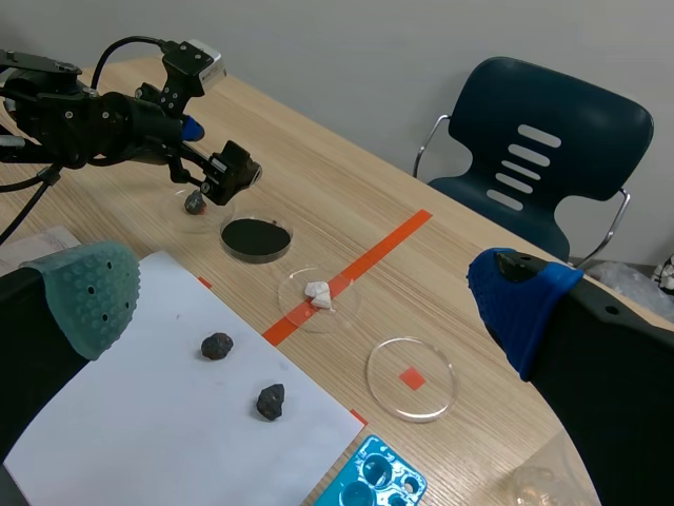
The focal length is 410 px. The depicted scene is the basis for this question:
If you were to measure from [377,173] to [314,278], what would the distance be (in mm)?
265

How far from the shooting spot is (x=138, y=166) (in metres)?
0.588

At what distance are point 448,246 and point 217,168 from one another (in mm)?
328

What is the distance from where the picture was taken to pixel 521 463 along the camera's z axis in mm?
380

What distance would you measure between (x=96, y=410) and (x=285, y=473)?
0.169 m

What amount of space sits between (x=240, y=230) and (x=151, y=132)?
167 mm

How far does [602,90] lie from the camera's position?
3.219ft

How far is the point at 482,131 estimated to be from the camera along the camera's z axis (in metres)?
1.112

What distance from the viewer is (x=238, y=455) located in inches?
13.37

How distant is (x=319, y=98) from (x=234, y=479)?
1118mm

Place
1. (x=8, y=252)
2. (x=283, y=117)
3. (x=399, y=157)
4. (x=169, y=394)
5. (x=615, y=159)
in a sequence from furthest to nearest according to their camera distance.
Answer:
(x=399, y=157)
(x=615, y=159)
(x=283, y=117)
(x=8, y=252)
(x=169, y=394)

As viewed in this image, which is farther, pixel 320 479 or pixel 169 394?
pixel 169 394

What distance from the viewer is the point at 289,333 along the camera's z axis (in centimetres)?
43.3

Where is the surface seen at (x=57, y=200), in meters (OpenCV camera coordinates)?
(-0.361, -0.063, 0.512)

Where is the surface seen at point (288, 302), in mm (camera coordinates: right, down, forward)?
(-62, 57, 462)

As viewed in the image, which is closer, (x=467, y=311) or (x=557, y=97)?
(x=467, y=311)

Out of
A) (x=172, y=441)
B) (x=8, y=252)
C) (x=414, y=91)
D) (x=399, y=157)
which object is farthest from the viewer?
(x=399, y=157)

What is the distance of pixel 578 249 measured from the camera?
1.551 meters

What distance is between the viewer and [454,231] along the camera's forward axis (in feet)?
1.991

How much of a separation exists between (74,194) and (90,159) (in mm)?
202

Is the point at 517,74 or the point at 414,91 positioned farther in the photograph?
the point at 414,91

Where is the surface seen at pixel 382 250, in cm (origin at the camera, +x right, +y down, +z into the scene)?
(5.2, -0.1, 55.2)

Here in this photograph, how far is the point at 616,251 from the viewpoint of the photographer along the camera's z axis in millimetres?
1689
